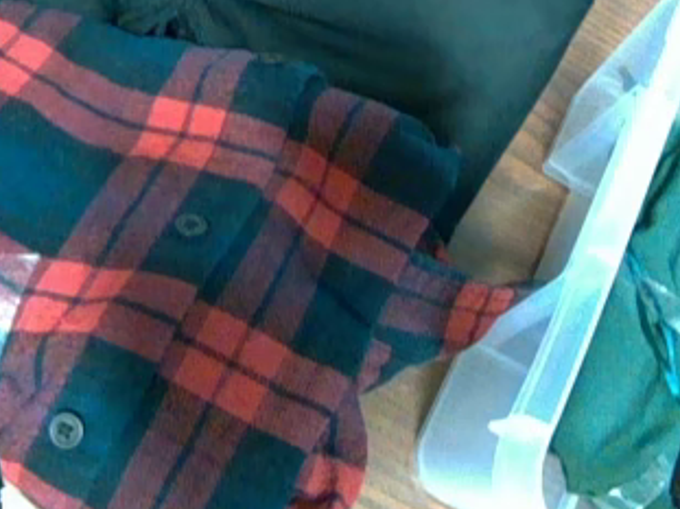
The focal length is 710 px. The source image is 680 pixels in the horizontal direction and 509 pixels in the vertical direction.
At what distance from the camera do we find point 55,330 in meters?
0.229

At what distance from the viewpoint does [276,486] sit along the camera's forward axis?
8.72 inches

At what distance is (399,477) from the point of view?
31.7 centimetres

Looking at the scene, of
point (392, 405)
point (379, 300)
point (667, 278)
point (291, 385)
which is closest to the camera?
point (291, 385)

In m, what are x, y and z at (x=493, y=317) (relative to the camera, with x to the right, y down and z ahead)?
(0.060, 0.025, 0.282)

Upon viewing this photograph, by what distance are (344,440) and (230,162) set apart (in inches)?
4.24

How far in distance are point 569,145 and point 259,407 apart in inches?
8.67

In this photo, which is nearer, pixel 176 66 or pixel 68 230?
pixel 68 230

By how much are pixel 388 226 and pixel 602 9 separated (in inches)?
9.61

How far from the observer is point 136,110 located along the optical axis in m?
0.269

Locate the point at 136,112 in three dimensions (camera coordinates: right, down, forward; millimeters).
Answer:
(-78, -55, 268)

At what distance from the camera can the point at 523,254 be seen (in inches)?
14.09

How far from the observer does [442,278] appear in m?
0.274

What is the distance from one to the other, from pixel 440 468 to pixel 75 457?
0.148 m

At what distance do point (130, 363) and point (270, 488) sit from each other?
5.9cm

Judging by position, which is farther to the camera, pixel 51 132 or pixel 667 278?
pixel 667 278

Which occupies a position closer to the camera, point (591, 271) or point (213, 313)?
point (591, 271)

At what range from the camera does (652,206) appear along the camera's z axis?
29.6 cm

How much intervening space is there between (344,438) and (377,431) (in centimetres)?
8.3

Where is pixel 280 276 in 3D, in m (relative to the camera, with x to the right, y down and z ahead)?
(-0.021, 0.007, 0.248)

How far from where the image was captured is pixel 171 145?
0.265 m

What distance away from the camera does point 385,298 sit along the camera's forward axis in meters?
0.261

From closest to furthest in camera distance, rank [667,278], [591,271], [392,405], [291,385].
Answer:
1. [591,271]
2. [291,385]
3. [667,278]
4. [392,405]
